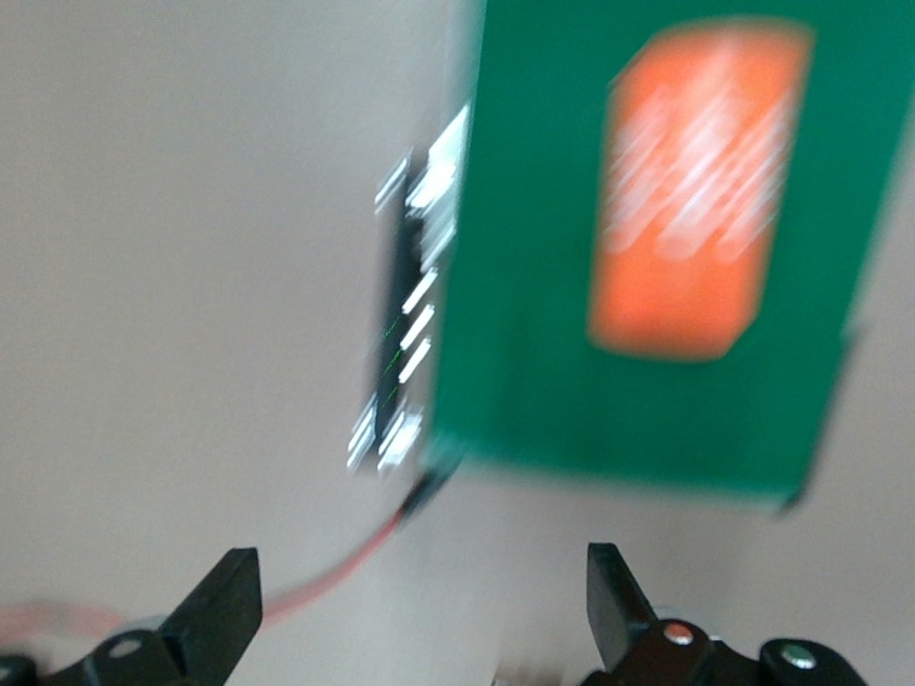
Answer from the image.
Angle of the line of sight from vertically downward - 15°
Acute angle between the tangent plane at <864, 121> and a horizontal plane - 3°
